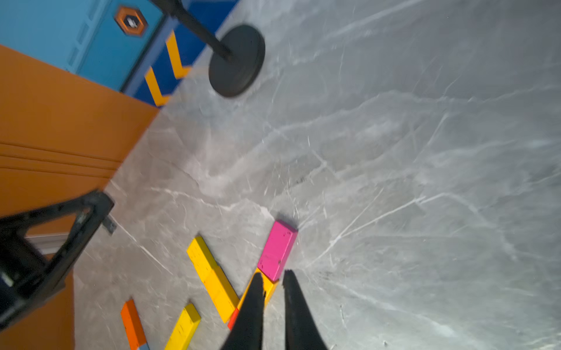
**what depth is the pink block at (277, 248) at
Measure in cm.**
23.7

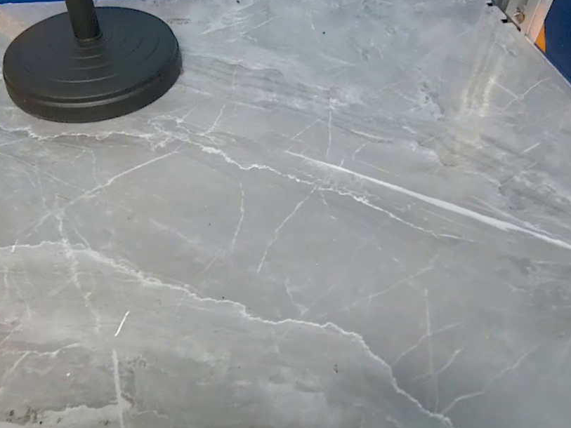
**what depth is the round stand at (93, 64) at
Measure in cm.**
29.9

